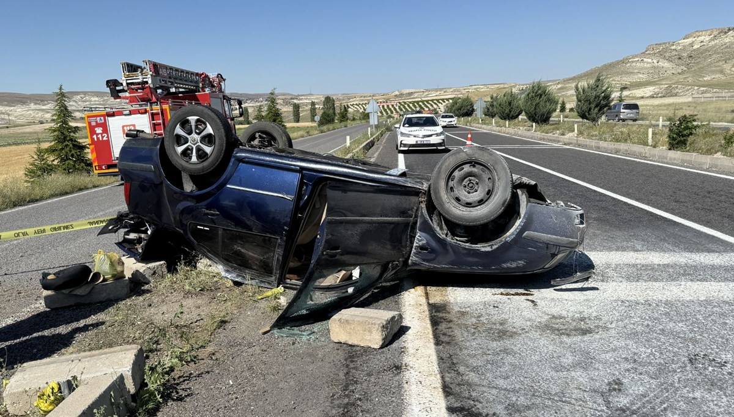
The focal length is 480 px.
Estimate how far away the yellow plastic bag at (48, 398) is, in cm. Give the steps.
Edge pixels: (35, 408), (60, 385)
Real span: about 17.6 cm
Span in pixels = sqrt((60 - 35)^2 + (408 - 385)^2) = 34 px
Depth = focal length * real span / span in pixels = 480 * 17.6 / 34 = 248.5 cm
